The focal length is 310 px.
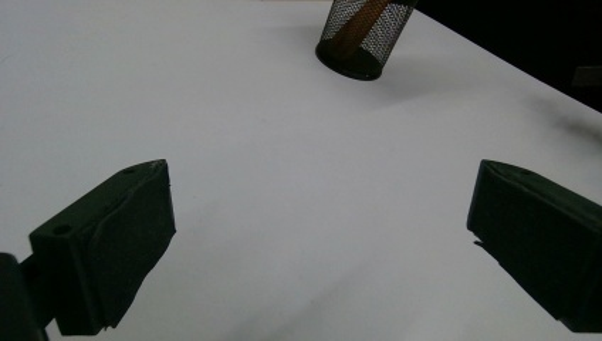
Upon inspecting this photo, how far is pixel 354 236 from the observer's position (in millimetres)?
188

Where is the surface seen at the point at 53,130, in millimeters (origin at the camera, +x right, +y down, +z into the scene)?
(-144, -24, 178)

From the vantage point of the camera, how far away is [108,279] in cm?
6.3

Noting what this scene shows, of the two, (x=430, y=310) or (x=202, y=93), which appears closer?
(x=430, y=310)

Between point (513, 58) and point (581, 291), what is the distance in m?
0.724

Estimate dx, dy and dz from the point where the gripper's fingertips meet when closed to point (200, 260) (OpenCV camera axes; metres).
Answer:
(-0.059, 0.042, 0.039)

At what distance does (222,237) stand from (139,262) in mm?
89

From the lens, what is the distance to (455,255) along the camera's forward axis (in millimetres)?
201

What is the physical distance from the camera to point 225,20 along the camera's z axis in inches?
13.84

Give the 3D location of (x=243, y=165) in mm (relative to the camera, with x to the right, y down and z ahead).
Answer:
(-38, -3, 202)

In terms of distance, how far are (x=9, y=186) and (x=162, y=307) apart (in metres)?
0.098

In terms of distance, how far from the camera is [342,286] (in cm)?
16.3

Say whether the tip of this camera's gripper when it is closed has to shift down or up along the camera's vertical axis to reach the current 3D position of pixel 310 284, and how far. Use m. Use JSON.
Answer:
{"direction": "down", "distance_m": 0.057}

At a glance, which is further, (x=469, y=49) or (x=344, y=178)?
(x=469, y=49)

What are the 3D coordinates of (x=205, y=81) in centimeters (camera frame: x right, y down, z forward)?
(-8.0, -7.4, 25.5)

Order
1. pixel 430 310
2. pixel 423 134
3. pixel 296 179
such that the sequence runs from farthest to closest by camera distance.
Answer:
pixel 423 134 → pixel 296 179 → pixel 430 310

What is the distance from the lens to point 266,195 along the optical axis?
19.1 centimetres

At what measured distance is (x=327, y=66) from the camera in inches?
13.47

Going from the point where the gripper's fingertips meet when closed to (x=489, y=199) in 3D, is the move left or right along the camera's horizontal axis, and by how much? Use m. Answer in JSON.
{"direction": "right", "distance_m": 0.042}

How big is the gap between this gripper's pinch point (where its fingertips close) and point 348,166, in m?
0.124

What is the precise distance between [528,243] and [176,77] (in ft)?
0.824

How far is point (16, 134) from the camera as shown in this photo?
16.9 centimetres

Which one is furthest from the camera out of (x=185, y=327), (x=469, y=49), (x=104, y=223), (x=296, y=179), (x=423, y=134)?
(x=469, y=49)

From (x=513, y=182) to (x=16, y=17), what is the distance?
343 mm

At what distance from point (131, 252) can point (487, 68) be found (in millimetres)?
596

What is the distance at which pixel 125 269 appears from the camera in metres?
0.068

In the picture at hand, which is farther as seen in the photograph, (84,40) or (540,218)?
(84,40)
